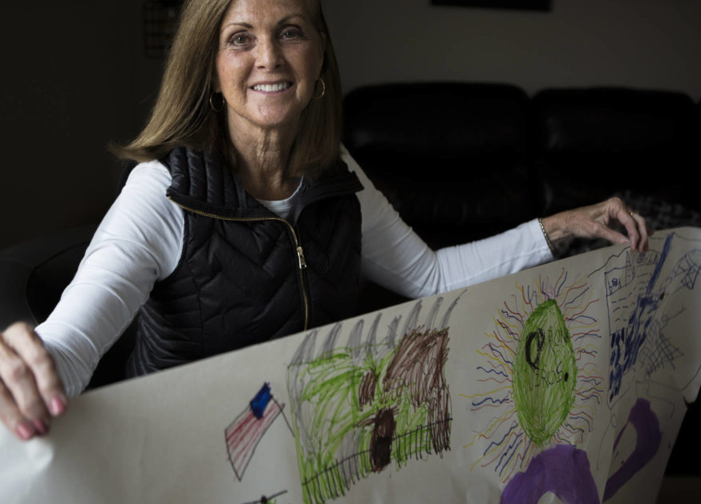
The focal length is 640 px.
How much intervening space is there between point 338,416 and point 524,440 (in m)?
0.34

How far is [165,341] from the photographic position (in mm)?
1055

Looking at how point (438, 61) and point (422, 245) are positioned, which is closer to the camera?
point (422, 245)

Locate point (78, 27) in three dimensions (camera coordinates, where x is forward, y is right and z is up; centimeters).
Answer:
(208, -91, 75)

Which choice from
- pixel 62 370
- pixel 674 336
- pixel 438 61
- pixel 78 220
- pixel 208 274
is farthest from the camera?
pixel 438 61

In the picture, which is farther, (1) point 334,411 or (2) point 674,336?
(2) point 674,336

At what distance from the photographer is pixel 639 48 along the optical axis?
3.03m

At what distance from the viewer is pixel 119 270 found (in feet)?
2.73

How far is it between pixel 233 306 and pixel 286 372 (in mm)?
365

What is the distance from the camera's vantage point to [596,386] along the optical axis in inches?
41.4

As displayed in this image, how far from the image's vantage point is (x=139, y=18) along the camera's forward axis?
2707mm

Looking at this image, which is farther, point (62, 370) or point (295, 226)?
point (295, 226)

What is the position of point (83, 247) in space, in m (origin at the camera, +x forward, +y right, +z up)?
(1.35, -0.58, 0.01)

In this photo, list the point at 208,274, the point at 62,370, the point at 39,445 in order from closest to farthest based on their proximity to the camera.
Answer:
the point at 39,445 < the point at 62,370 < the point at 208,274

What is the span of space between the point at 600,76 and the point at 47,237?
263 cm

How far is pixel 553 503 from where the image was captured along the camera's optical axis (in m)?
0.96

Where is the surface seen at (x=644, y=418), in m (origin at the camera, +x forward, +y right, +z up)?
(1.20, 0.54, -0.30)

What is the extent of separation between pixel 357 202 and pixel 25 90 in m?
1.08

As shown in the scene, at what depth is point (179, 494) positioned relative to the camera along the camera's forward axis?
2.00ft

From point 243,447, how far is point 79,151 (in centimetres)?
176

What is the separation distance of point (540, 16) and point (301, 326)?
2.41 metres

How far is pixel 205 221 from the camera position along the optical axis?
97 centimetres

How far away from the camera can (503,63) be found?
2.97m
